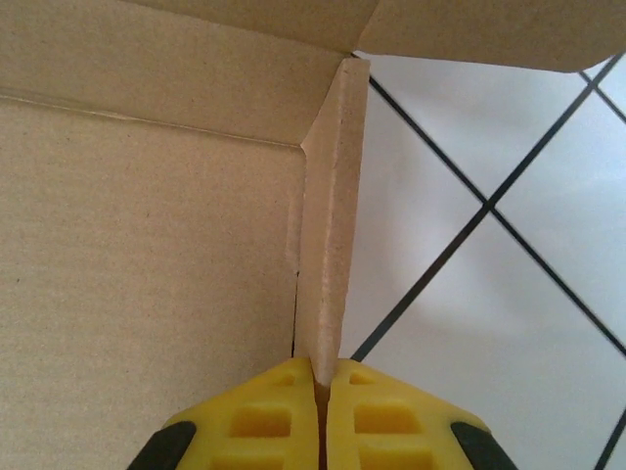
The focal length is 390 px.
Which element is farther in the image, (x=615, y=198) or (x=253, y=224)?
(x=615, y=198)

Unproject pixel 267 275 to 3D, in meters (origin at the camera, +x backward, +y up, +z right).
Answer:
(-0.129, -0.012, -0.015)

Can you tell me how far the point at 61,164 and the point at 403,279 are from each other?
0.12 metres

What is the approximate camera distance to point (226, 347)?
0.12 m

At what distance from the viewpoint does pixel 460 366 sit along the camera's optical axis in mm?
144

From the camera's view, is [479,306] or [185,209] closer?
[185,209]

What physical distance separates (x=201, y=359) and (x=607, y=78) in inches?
9.36

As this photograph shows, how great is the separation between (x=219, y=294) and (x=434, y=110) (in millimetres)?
119

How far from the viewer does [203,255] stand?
0.409 feet

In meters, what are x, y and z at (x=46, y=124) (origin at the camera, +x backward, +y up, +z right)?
(-0.118, 0.035, -0.082)

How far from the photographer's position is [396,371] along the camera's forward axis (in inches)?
5.41

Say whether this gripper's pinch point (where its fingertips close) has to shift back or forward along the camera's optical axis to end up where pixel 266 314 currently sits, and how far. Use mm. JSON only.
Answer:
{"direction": "forward", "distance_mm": 34}

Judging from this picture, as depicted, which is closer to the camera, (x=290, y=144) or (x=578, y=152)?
(x=290, y=144)

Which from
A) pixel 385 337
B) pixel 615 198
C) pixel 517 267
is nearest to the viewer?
pixel 385 337

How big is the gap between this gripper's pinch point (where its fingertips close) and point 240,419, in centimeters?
2.8

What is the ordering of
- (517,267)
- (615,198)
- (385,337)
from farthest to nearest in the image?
(615,198) → (517,267) → (385,337)

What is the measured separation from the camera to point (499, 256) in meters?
0.16

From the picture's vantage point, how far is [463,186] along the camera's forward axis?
162 mm

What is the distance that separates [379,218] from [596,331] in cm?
10.7

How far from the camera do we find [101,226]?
0.389 feet

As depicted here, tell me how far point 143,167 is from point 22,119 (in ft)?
0.12

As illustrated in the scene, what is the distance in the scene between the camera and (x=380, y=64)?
0.17 meters

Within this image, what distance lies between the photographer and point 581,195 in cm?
17.7

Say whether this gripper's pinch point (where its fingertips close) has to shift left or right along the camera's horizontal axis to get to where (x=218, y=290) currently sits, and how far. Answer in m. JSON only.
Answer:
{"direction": "left", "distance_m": 0.032}

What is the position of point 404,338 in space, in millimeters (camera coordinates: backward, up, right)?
(-141, -36, 34)

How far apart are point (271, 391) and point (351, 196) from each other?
0.04 meters

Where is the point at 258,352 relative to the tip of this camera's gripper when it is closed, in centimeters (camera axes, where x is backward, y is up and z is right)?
(-3.2, -0.2, -2.0)
